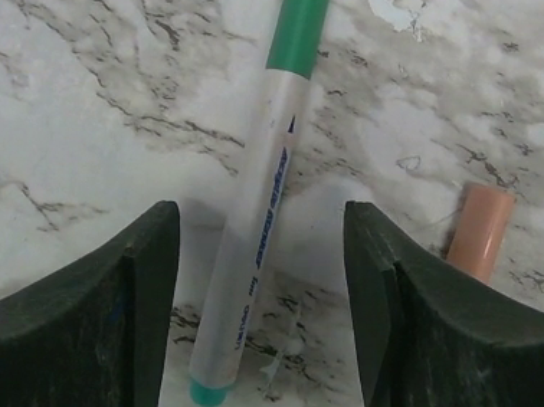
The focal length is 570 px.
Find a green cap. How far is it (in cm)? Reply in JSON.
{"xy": [302, 13], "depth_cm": 15.3}
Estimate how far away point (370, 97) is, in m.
0.161
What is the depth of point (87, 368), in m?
0.075
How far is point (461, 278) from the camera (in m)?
0.093
